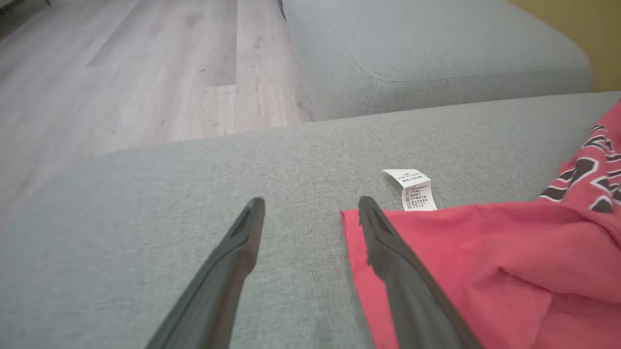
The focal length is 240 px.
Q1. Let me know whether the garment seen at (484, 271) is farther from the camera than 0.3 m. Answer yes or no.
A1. no

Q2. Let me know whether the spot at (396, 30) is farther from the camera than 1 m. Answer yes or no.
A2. no

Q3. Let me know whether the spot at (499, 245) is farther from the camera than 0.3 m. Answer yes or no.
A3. no

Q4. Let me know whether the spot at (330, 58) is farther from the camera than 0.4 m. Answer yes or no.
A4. yes

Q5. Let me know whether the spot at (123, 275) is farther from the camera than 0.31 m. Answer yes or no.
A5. no

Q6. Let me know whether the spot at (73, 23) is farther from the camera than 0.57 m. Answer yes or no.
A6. yes

